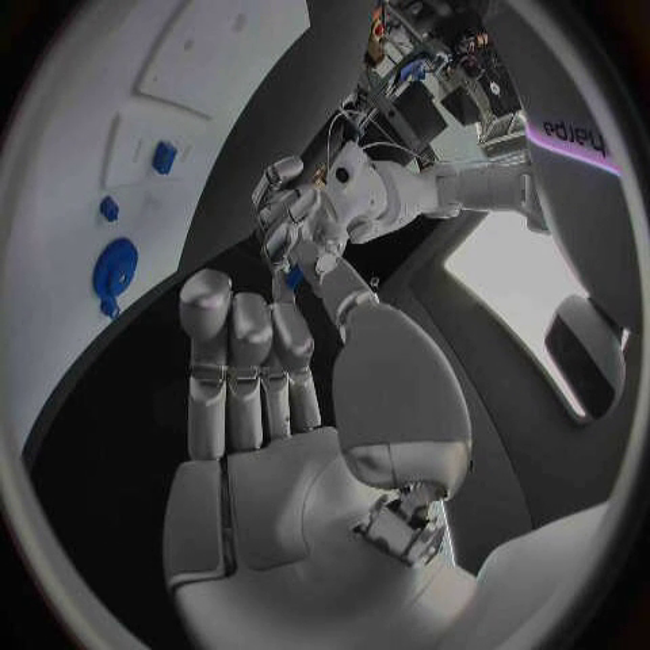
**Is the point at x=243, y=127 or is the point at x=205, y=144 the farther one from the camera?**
The point at x=243, y=127

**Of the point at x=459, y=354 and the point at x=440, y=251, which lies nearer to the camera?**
The point at x=459, y=354

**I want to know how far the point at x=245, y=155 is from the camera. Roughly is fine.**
265 mm

